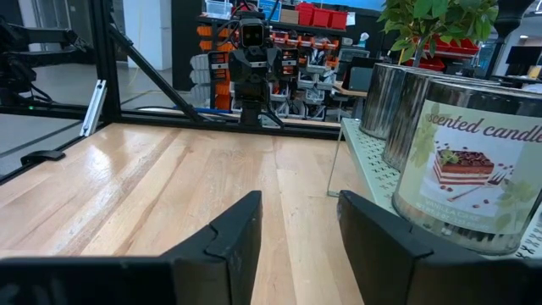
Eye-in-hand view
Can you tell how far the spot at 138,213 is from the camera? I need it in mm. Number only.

380

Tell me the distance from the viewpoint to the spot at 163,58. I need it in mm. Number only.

4168

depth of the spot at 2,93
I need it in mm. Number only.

677

